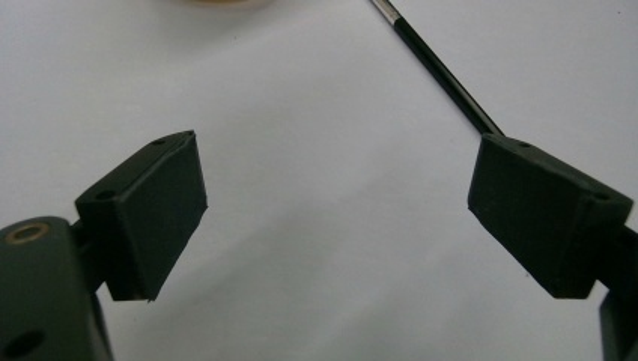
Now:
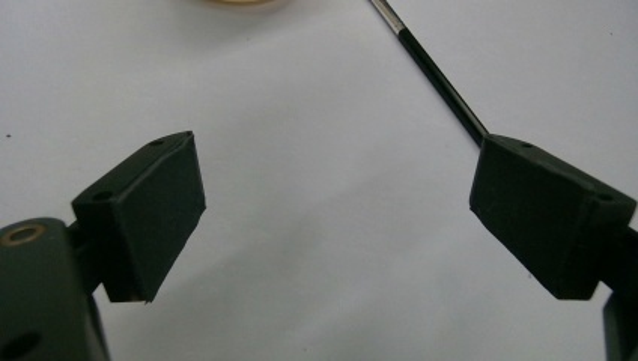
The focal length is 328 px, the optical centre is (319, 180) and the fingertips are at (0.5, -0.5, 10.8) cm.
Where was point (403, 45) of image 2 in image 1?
[399, 35]
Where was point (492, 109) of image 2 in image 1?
[497, 98]
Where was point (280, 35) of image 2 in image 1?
[269, 32]
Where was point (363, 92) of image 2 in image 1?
[360, 88]
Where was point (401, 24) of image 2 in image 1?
[396, 14]
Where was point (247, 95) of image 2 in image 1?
[238, 96]
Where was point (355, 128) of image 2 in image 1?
[353, 127]
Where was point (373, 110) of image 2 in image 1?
[372, 107]
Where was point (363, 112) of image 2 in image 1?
[361, 109]
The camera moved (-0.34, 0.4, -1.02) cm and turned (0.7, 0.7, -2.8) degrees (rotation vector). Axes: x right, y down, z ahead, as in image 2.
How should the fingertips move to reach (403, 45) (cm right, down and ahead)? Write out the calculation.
In image 1: (399, 35)
Lens distortion: small
With the camera's turn undone = (399, 35) rotated by (-0.7, -0.7, 2.8) degrees = (401, 44)
Disparity in x = 401 - 403 = -2 px, too small to triangulate
Estimated depth ≈ 20.8 cm
Right of the camera ≈ 5.4 cm
Down from the camera ≈ -8.7 cm
Offset = (right, down, depth) - fingertips = (5.4, -8.7, 20.8) - (0.5, -0.5, 10.8) = (4.9, -8.2, 10.0) cm
Would the fingertips close on that exact spot? no
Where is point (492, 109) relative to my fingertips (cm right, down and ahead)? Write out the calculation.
In image 1: (497, 98)
Lens distortion: small
With the camera's turn undone = (497, 98) rotated by (-0.7, -0.7, 2.8) degrees = (495, 111)
Disparity in x = 495 - 492 = 3 px, too small to triangulate
Estimated depth ≈ 19.1 cm
Right of the camera = (x - centre x) · depth / focal length = (492 - 319) · 19.1 / 328 = 10.1 cm
Down from the camera = (y - centre y) · depth / focal length = (109 - 180) · 19.1 / 328 = -4.1 cm
Offset = (right, down, depth) - fingertips = (10.1, -4.1, 19.1) - (0.5, -0.5, 10.8) = (9.6, -3.6, 8.3) cm
Would the fingertips close on that exact spot? no
